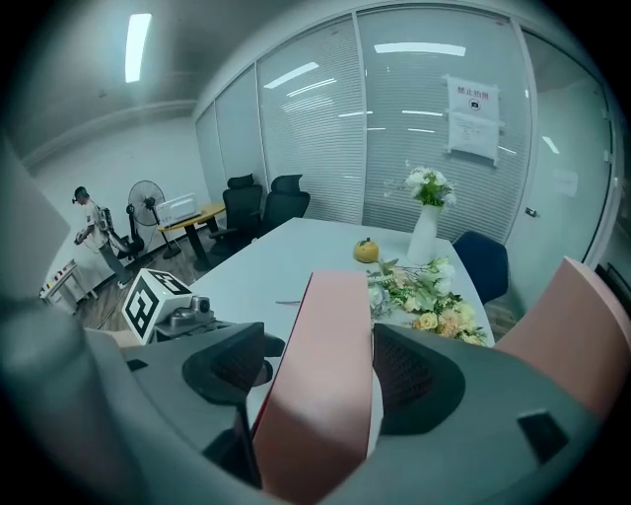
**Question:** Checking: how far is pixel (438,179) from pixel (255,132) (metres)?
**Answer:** 1.809 metres.

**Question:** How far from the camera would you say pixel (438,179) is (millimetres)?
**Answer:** 342 millimetres.

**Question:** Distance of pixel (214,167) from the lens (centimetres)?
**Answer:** 216.8 centimetres.

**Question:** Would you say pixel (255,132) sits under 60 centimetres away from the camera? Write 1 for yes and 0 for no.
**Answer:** 0

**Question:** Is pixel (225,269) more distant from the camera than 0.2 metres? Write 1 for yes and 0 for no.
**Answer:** 1

